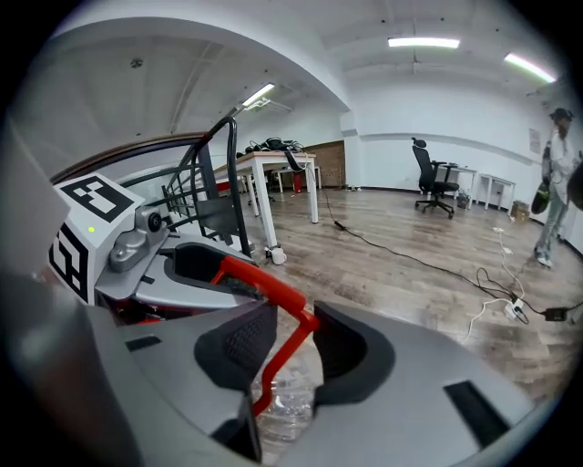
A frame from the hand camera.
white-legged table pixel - x=261, y=193
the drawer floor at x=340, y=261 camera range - Not in frame.
